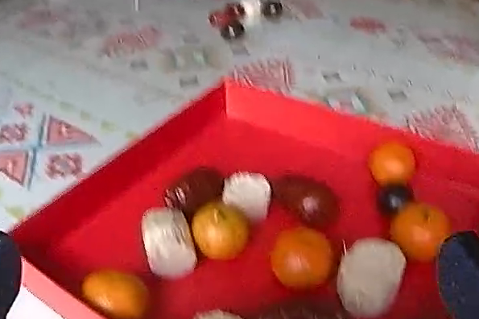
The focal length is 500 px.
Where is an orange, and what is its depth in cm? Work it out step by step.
Location: (221, 231)
Edge pixels: (220, 201), (220, 259)
Apparent span = 259 - 201 = 58 px
Actual span ~ 3.3 cm
Distance from the camera = focal length * actual span / apparent span = 500 * 3.3 / 58 = 28.4 cm
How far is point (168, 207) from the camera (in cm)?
30.6
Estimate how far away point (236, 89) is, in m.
0.41
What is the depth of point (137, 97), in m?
0.46
